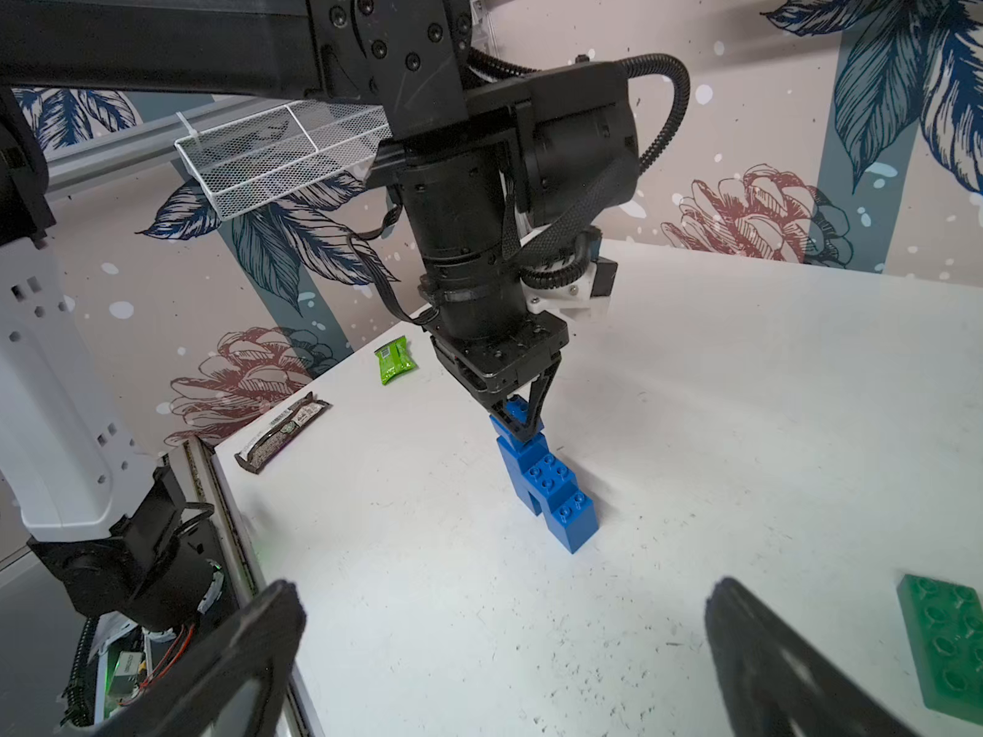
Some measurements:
Operator: How far must the jaws travel forward to reach the level of the square blue lego brick at pixel [574, 520]?
Robot: 18.1 centimeters
Operator: How much left-right adjustment before the fingers are lined up with the square blue lego brick at pixel [574, 520]?
Robot: 5.4 centimeters to the right
